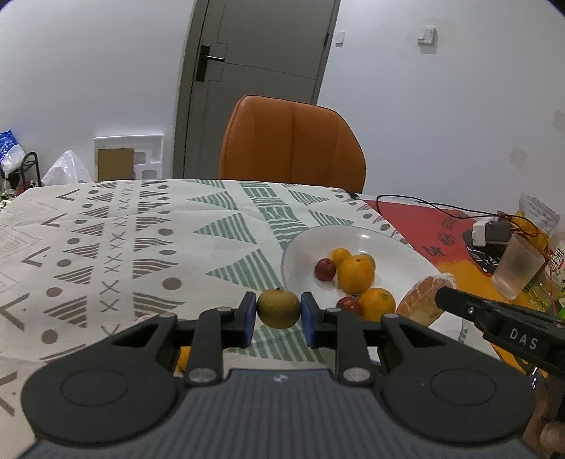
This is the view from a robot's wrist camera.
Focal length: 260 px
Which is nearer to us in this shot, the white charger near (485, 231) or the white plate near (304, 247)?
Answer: white plate
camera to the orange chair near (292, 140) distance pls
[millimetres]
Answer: 757
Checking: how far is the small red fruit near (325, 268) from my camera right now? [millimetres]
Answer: 278
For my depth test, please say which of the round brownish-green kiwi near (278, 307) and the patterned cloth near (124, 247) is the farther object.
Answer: patterned cloth
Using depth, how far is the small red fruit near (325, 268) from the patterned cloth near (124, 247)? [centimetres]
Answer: 22.9
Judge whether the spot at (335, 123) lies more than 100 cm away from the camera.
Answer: no
